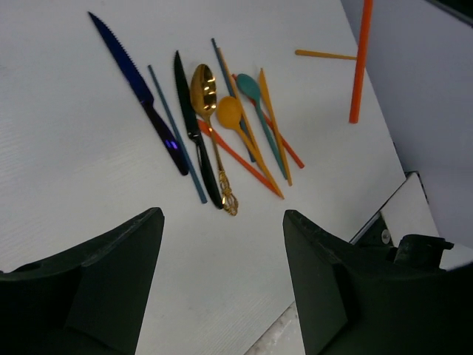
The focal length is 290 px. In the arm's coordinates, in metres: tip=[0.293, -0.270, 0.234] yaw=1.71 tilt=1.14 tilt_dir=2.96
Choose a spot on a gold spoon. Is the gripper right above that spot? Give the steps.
Gold spoon: at (202, 85)
Going straight down, the gripper lands at: (124, 222)
Gap right in the picture ≈ 0.079 m
Gap up in the picture ≈ 0.172 m
Picture right, in the arm's axes = (cos(yaw), sin(yaw)) = (cos(1.71), sin(1.71)) = (-0.139, 0.990)
Picture up, in the arm's axes = (-sin(yaw), cos(yaw)) = (-0.990, -0.139)
Move = gap right × picture right + gap up × picture up = 0.079 × (-0.139, 0.990) + 0.172 × (-0.990, -0.139) = (-0.181, 0.054) m
Target = tip + move = (0.293, -0.270) + (-0.181, 0.054) = (0.112, -0.216) m
Length of the move = √((-0.181)² + 0.054²) = 0.189 m
Lined up (within 0.02 m)? 0.189 ≥ 0.02, so no
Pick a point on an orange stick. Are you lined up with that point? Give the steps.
Orange stick: at (204, 129)
Going straight down, the gripper lands at: (124, 222)
Gap right in the picture ≈ 0.095 m
Gap up in the picture ≈ 0.125 m
Picture right, in the arm's axes = (cos(yaw), sin(yaw)) = (cos(1.71), sin(1.71)) = (-0.139, 0.990)
Picture up, in the arm's axes = (-sin(yaw), cos(yaw)) = (-0.990, -0.139)
Move = gap right × picture right + gap up × picture up = 0.095 × (-0.139, 0.990) + 0.125 × (-0.990, -0.139) = (-0.137, 0.077) m
Target = tip + move = (0.293, -0.270) + (-0.137, 0.077) = (0.156, -0.193) m
Length of the move = √((-0.137)² + 0.077²) = 0.157 m
Lined up (within 0.02 m)? 0.157 ≥ 0.02, so no
